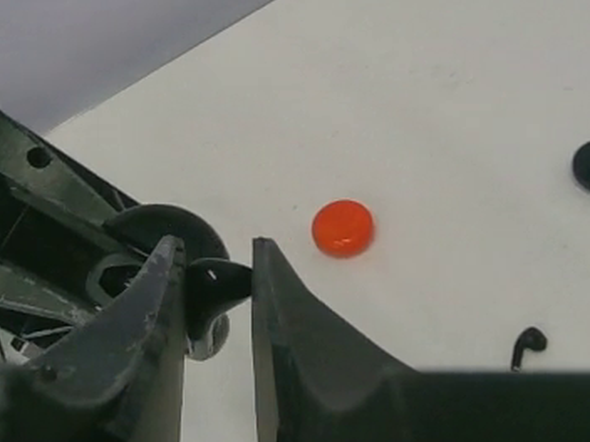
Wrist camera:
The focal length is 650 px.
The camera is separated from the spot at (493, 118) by 577 millimeters.
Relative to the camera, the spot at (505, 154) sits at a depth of 549 millimeters.
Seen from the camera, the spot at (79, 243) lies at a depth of 266 millimeters.
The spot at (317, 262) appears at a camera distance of 523 millimeters.
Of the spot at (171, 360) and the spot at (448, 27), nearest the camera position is the spot at (171, 360).
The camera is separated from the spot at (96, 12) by 748 millimeters.
